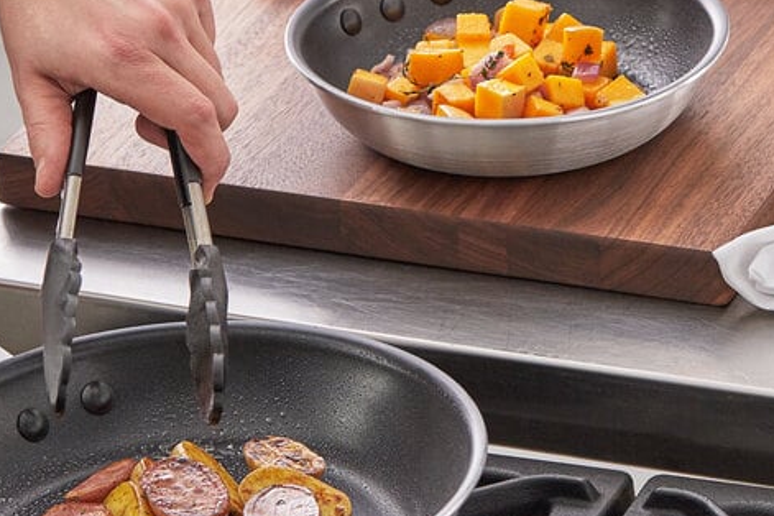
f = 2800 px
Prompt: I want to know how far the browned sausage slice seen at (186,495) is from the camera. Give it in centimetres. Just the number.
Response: 111.0

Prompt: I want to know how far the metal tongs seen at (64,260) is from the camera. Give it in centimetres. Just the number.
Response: 109.3

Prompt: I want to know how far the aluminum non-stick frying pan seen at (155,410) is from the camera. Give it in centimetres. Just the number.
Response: 121.2

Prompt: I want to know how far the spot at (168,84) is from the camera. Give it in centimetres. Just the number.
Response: 119.7

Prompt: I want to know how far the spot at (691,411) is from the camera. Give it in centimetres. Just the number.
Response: 124.3

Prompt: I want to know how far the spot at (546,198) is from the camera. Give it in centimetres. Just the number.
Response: 137.4

